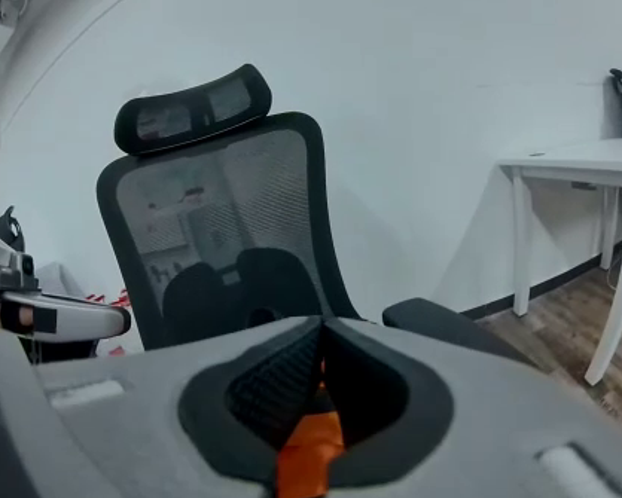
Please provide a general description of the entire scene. A dark office chair with a mesh back and a headrest stands in front of a plain pale wall. A white table is on the right above a wood-look floor, and part of a device is visible at the left edge. Grey and black gripper parts with some orange fill the foreground.
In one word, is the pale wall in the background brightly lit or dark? Bright
Compare the depth of the point near (229, 222) and the point at (362, 199); which is closer to the camera? the point near (229, 222)
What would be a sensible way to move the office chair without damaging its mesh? Push it by its solid frame.
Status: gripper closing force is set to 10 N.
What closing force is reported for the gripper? The reported closing force is 10 N.
